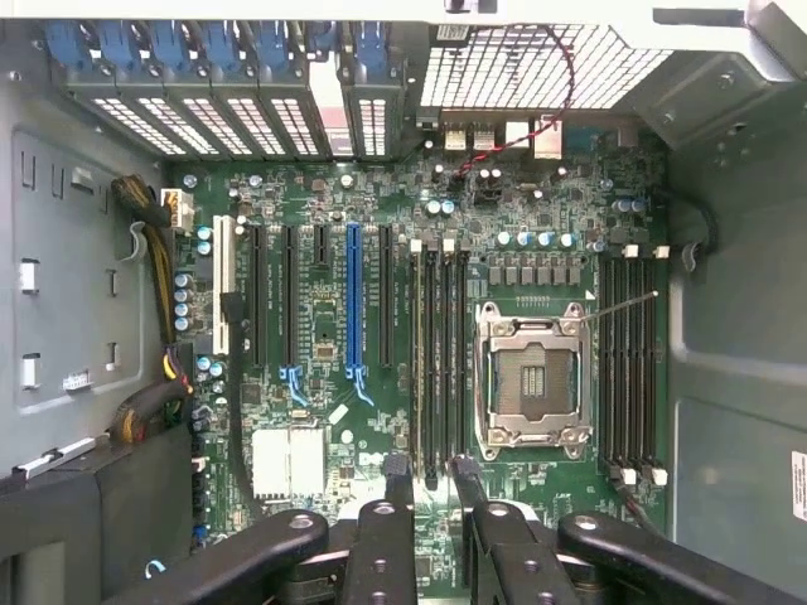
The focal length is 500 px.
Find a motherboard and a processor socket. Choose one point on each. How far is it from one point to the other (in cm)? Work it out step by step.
Motherboard: at (424, 296), depth ≈ 32.2 cm
Processor socket: at (531, 359), depth ≈ 32.4 cm
Gap across the image ≈ 8.1 cm
Depth gap = 32.4 − 32.2 = 0.2 cm
Total distance = √(gap across the image² + depth gap²) = √(8.1² + 0.2²) = 8.1 cm
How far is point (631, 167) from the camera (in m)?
0.33
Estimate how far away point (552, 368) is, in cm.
32.4
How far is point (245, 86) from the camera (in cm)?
21.3
